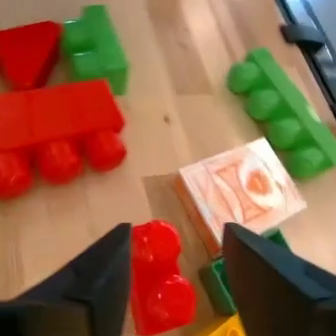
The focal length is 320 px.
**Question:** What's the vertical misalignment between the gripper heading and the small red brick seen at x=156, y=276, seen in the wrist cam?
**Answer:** Down by 0.055 m.

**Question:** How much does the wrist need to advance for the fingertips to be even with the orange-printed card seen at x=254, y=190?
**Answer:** 0.132 m.

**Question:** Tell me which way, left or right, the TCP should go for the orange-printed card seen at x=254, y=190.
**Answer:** Right.

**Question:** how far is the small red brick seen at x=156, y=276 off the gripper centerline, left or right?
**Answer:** Left by 0.008 m.

